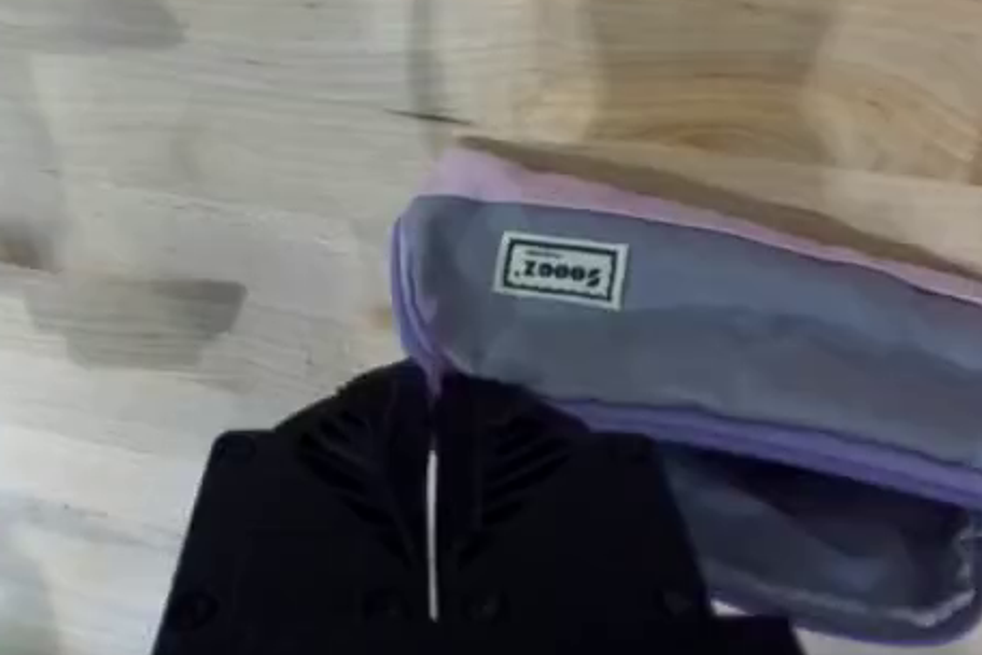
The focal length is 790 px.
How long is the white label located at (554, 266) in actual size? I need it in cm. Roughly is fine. 4 cm
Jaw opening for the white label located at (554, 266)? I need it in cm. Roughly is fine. 2 cm
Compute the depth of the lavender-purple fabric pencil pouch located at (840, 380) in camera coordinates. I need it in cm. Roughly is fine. 22 cm
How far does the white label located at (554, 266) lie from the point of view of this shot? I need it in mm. 245 mm
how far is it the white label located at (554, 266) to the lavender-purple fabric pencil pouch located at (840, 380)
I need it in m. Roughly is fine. 0.09 m
